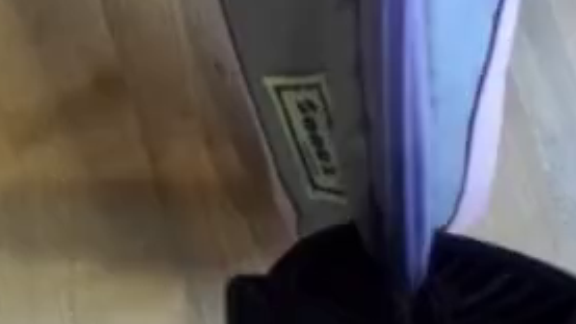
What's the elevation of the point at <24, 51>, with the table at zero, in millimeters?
0 millimeters
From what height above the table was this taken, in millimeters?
275 millimeters
